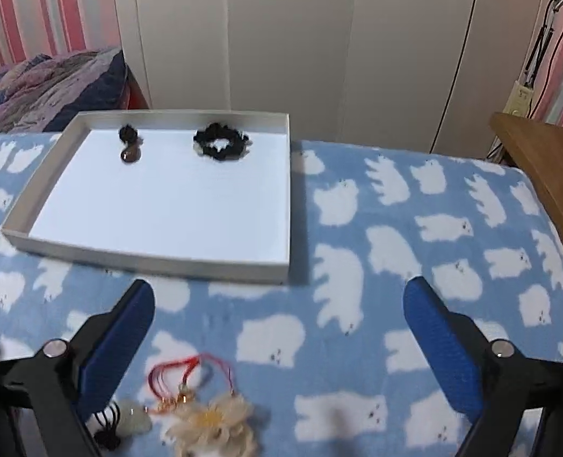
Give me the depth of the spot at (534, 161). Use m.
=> Roughly 0.462 m
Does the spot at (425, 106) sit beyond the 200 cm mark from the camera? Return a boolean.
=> False
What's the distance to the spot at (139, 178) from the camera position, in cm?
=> Roughly 38.7 cm
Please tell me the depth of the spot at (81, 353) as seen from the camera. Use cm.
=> Roughly 7.0 cm
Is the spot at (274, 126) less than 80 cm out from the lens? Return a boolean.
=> True
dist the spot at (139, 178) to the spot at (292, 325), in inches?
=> Roughly 10.2 in
